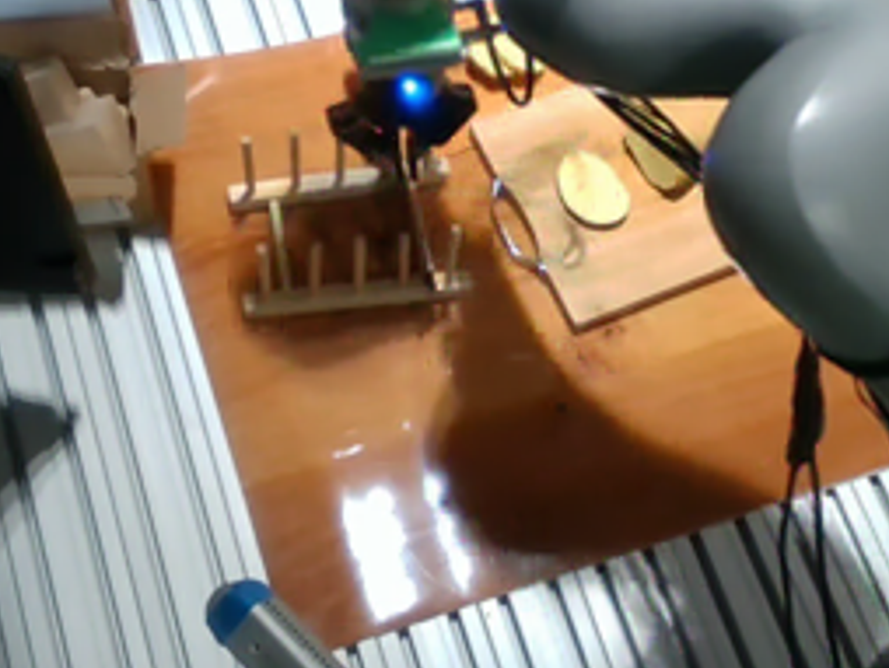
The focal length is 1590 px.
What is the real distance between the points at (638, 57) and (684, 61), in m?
0.03
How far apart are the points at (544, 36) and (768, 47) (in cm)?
14.0
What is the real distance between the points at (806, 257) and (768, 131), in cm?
7.3
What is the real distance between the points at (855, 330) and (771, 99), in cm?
14.1
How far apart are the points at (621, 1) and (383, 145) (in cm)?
43.8
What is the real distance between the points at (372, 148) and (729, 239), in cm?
52.9
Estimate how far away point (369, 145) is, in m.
1.36
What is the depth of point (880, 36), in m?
0.91
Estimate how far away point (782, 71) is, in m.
0.92
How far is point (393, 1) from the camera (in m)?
1.17
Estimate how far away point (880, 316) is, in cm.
90.0
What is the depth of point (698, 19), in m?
0.97
